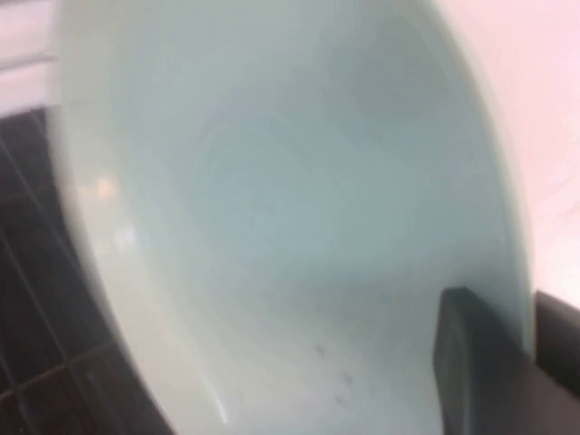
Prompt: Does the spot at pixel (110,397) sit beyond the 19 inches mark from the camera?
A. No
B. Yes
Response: A. No

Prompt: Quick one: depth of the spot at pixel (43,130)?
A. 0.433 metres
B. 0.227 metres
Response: A. 0.433 metres

